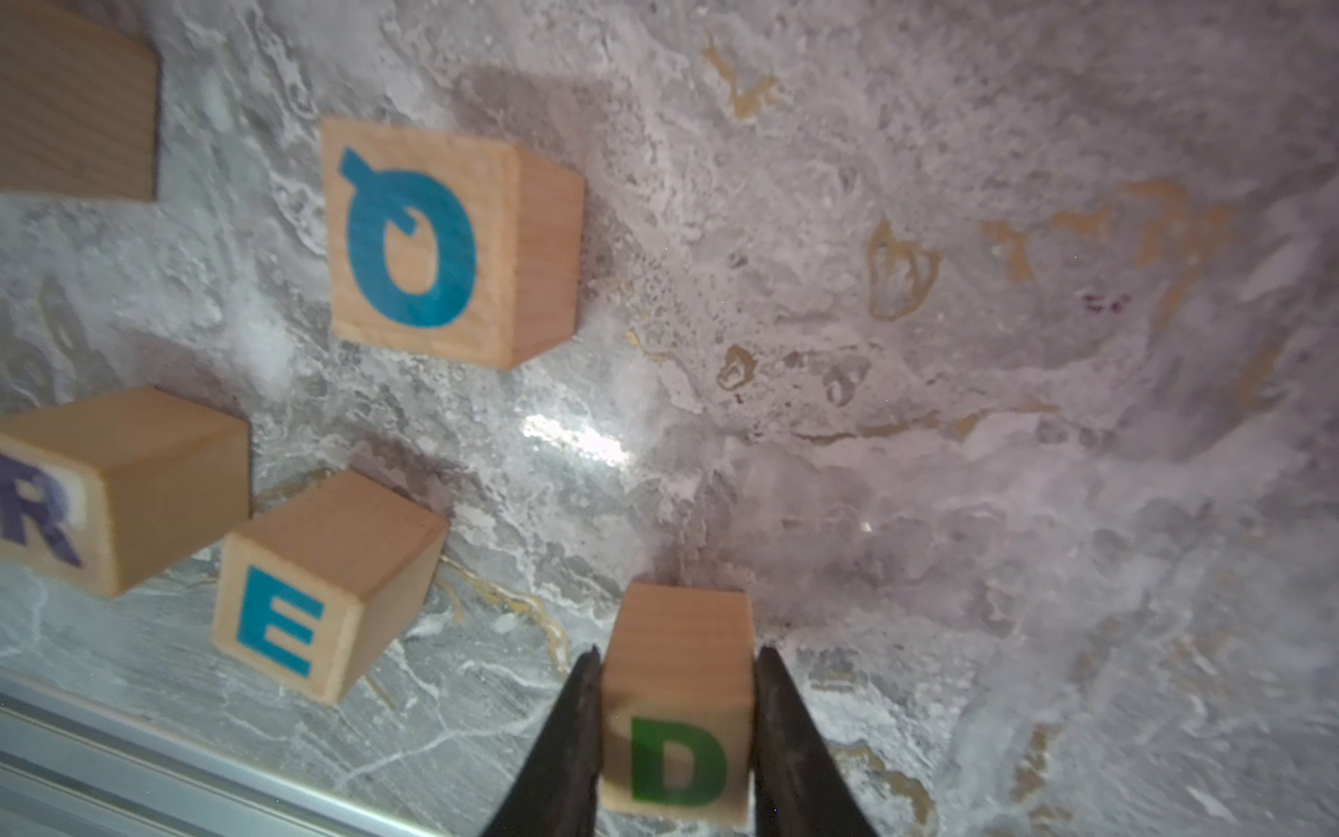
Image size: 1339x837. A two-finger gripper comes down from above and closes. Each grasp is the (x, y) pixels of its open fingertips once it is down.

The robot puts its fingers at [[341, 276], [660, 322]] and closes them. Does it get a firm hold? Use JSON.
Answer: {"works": true}

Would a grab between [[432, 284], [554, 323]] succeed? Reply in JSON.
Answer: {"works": false, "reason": "too_narrow"}

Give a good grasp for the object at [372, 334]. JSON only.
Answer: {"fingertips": [[460, 13], [506, 442]]}

